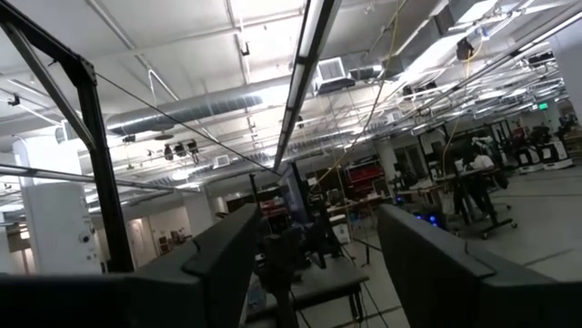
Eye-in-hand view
Of pixel 508,314 and pixel 136,195, the one in front from the camera's view is pixel 508,314.
From the viewpoint of this photo, pixel 155,51 is 9.5 ft away.
Of pixel 457,150 and pixel 382,52, the camera is farther from pixel 457,150.
